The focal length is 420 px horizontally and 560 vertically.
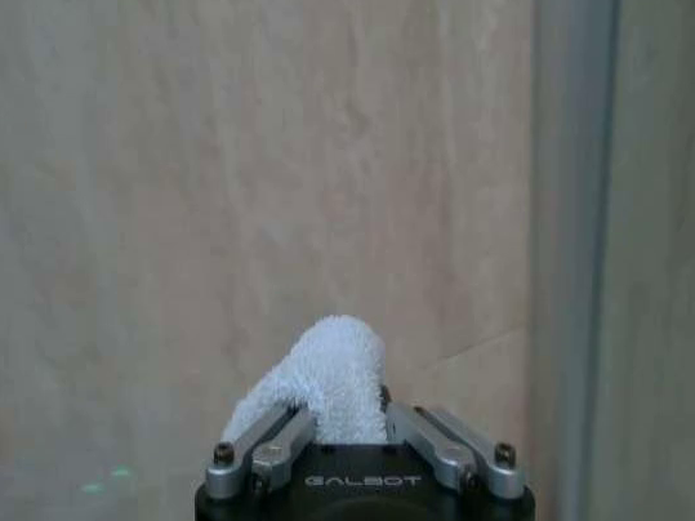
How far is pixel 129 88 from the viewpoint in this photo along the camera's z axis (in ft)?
0.764

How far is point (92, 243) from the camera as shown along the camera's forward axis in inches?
9.61

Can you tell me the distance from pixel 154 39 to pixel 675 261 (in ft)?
1.421

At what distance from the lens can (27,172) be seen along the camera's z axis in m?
0.225

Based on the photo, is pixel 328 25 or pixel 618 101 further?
pixel 618 101

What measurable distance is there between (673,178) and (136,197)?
1.366ft

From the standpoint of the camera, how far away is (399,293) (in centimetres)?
32.3

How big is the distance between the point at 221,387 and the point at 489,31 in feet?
0.887

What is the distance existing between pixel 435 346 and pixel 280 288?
137 millimetres

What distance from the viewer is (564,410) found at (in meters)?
0.360

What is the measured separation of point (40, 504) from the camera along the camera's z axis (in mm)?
268

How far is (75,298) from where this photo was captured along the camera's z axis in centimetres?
24.8

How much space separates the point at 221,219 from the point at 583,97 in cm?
25.7

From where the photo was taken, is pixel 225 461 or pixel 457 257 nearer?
pixel 225 461

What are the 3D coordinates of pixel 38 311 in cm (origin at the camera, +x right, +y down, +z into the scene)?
(-19.0, 2.3, 24.2)

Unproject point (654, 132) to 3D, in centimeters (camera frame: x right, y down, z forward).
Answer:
(24.4, -7.7, 33.9)

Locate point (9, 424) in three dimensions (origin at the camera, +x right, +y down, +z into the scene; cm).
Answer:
(-21.6, 7.9, 25.1)

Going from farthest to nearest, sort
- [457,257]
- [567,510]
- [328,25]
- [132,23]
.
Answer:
[567,510]
[457,257]
[328,25]
[132,23]

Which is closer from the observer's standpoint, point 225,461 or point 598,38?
point 225,461

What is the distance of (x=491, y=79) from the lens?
308 millimetres

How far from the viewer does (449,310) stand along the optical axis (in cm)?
34.2

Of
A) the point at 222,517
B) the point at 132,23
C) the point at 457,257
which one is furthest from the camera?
the point at 457,257

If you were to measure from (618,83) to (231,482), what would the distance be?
1.051 ft
